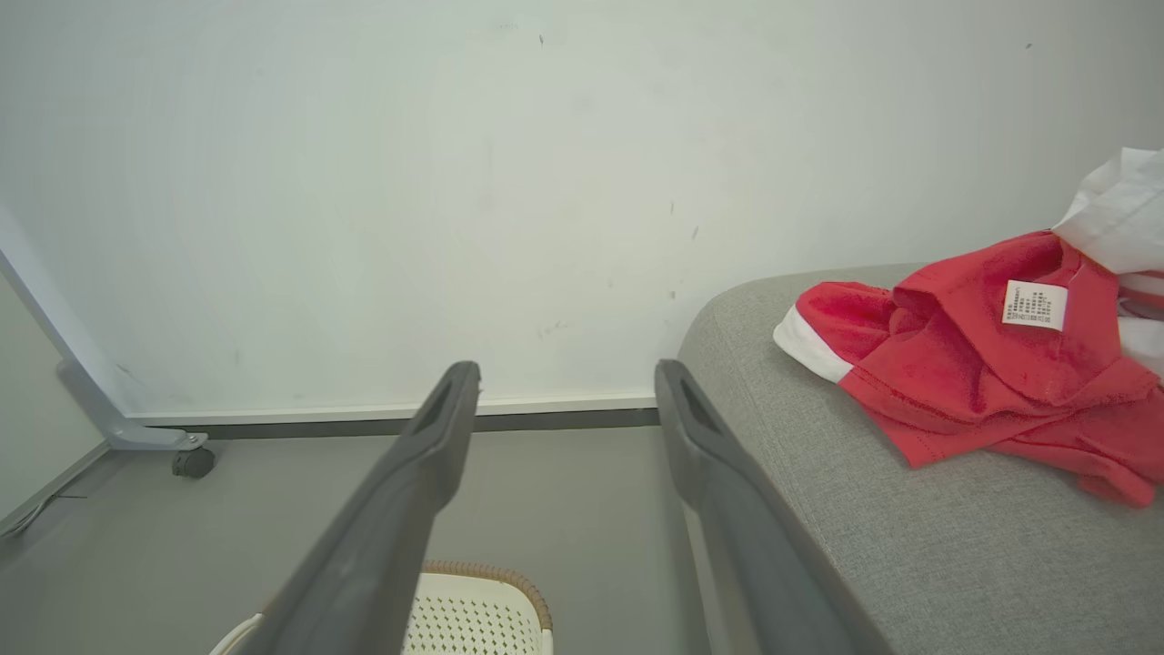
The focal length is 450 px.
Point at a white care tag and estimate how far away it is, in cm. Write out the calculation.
Pixel: (1034, 304)
Opposite edges: (1005, 300), (1065, 309)
Size in pixels = √((1065 - 1005)² + (309 - 300)²) = 61 px
Physical size ≈ 3.0 cm
Depth = focal length × physical size / size in pixels = 450 × 3.0 / 61 = 22.1 cm
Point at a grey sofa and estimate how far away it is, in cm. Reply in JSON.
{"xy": [909, 546], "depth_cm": 21.9}
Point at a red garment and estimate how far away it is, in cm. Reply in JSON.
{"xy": [964, 382], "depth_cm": 24.2}
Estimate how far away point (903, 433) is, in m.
0.254
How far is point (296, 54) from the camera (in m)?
0.527
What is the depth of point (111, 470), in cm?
82.4
